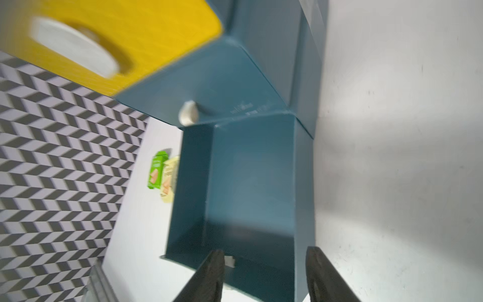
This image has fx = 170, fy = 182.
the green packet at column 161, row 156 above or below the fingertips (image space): above
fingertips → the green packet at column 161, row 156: 0.360 m
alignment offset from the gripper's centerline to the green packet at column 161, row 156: left by 0.200 m, down by 0.093 m
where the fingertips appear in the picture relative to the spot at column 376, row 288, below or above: above
